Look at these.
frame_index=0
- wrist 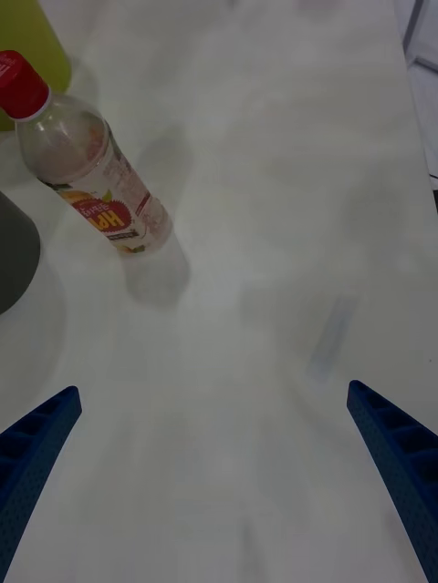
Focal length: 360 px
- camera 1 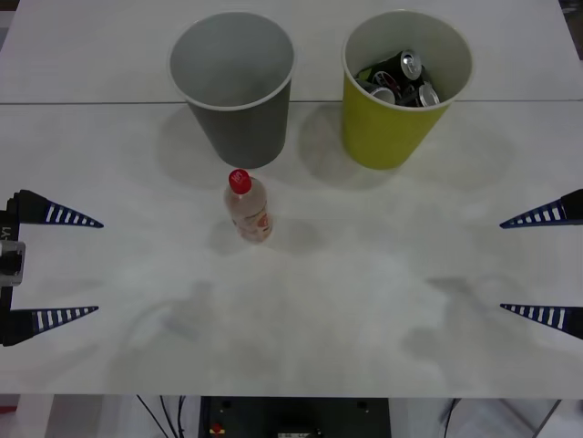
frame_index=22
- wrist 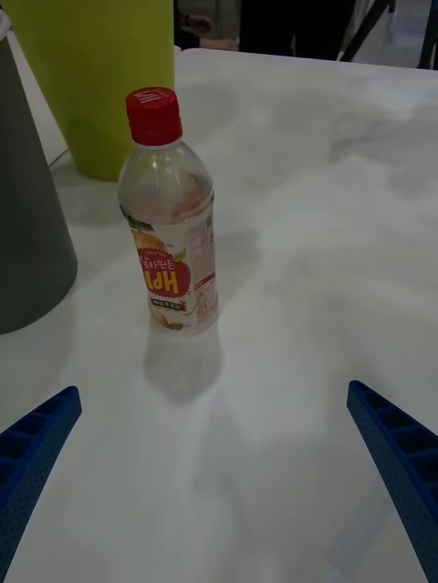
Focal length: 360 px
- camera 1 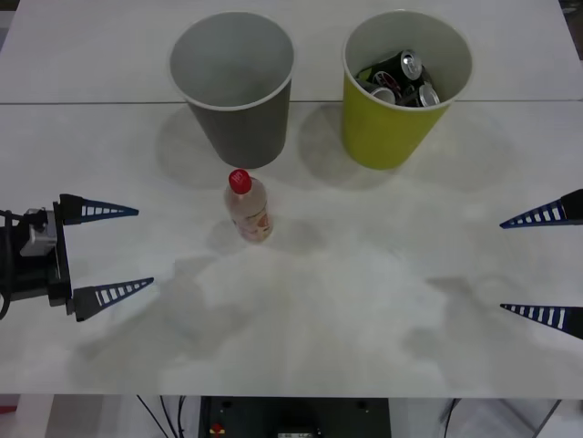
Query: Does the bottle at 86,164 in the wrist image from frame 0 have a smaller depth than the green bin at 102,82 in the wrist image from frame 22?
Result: Yes
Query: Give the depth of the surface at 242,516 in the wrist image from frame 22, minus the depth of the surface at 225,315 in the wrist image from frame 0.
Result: -10.1 centimeters
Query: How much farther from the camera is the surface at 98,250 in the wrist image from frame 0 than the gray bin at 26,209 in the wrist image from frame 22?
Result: 11.5 centimeters
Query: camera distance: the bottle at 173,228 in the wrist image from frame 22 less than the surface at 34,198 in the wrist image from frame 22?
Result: Yes
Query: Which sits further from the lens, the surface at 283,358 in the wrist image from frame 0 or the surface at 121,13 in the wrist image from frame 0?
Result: The surface at 121,13 in the wrist image from frame 0
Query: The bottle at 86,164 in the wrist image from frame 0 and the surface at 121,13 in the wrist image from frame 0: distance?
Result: 41.7 centimeters
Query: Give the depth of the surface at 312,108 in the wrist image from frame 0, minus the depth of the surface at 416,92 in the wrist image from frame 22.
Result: -28.2 centimeters
